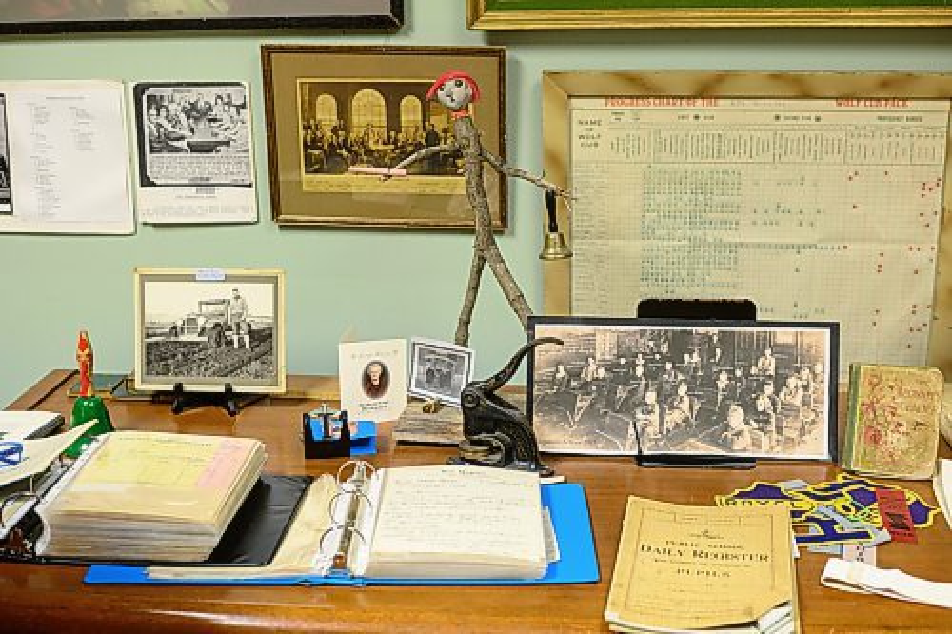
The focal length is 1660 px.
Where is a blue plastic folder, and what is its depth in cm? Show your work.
Position in the image: (558, 572)
Endpoints: (86, 579), (593, 541)
Span in the image = √((593 - 86)² + (579 - 541)²) = 508 px
Real span ≈ 53.8 cm
Distance from the camera = focal length · real span / span in the image = 1660 · 53.8 / 508 = 175.8 cm
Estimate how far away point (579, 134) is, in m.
2.173
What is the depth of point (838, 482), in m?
1.885
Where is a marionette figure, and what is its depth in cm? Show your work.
Position in the image: (473, 160)
Endpoints: (454, 71), (524, 328)
Span in the image = √((524 - 454)² + (328 - 71)²) = 266 px
Real span ≈ 32.2 cm
Distance from the camera = focal length · real span / span in the image = 1660 · 32.2 / 266 = 200.9 cm
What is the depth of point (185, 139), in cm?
224.3
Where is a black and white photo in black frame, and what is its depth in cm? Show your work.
Position in the image: (686, 389)
Endpoints: (530, 381), (834, 393)
Span in the image = √((834 - 530)² + (393 - 381)²) = 304 px
Real span ≈ 35.8 cm
Distance from the camera = focal length · real span / span in the image = 1660 · 35.8 / 304 = 195.5 cm
